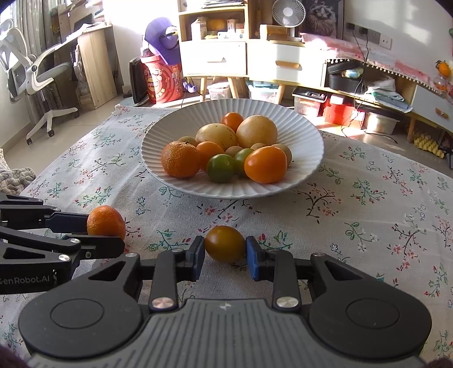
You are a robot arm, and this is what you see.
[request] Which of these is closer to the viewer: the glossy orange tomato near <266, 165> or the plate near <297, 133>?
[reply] The glossy orange tomato
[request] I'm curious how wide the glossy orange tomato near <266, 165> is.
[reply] Approx. 3.7 centimetres
